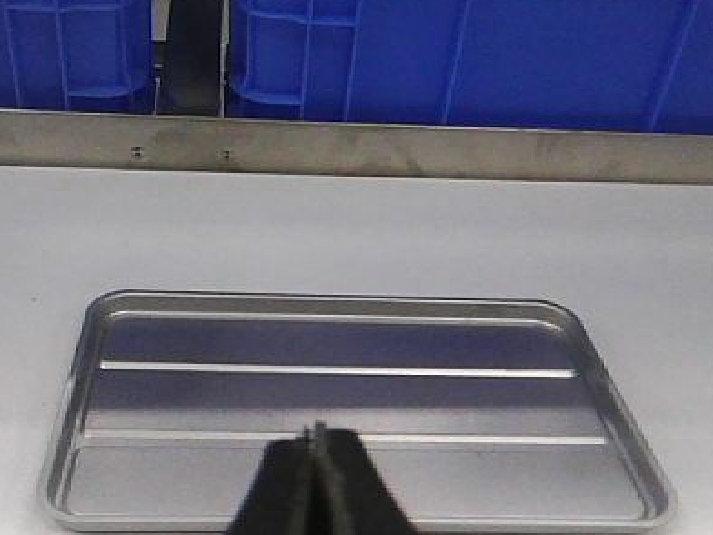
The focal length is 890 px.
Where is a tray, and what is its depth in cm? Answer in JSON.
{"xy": [492, 419], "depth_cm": 38.4}
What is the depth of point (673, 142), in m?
0.59
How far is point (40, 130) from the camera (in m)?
0.56
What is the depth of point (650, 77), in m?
0.57
